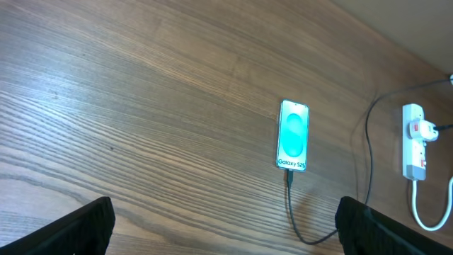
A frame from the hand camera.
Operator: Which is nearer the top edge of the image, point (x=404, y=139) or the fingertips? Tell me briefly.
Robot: Point (x=404, y=139) is nearer the top of the image than the fingertips.
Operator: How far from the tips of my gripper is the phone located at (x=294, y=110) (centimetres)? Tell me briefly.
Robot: approx 43.0 cm
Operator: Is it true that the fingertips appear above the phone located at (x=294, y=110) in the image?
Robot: No.
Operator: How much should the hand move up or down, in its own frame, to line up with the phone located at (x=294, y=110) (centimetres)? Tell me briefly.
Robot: Move the gripper 11.2 cm down.
